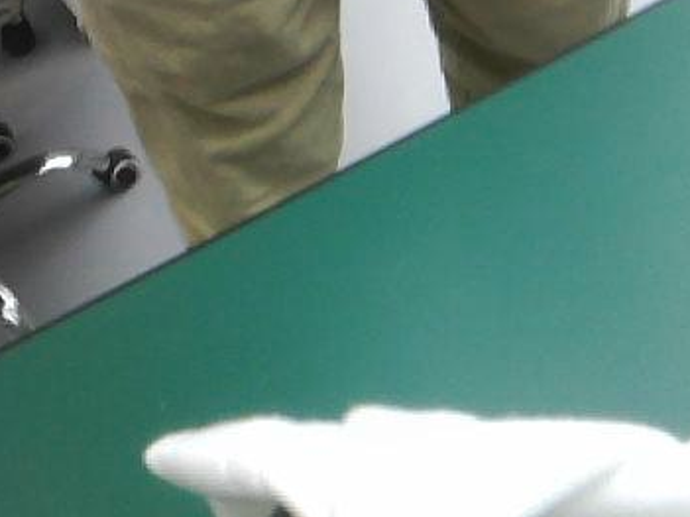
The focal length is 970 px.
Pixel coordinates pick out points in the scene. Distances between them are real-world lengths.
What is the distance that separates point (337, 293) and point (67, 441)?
0.087 meters

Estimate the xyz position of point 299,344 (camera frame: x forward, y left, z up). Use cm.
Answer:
(27.0, 1.3, -2.4)

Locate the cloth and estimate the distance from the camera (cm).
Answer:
[405,494], 10.6 cm

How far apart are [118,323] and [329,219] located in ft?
0.235

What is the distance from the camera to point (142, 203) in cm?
187.0

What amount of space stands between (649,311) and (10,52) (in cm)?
222.8

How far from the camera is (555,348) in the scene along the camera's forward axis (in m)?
0.241

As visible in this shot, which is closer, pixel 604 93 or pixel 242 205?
pixel 604 93

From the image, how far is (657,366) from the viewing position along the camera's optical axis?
22.9 centimetres

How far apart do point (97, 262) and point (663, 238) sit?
1660 mm

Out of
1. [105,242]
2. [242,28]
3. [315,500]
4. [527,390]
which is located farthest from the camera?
[105,242]

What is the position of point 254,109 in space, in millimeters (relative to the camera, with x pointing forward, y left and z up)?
(708, 66, 108)

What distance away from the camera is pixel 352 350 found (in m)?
0.263

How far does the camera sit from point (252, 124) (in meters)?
0.719

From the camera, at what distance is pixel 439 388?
248mm

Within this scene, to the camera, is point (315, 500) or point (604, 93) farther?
point (604, 93)

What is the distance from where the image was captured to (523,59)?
77.5cm

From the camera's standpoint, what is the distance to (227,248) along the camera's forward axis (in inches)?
11.84
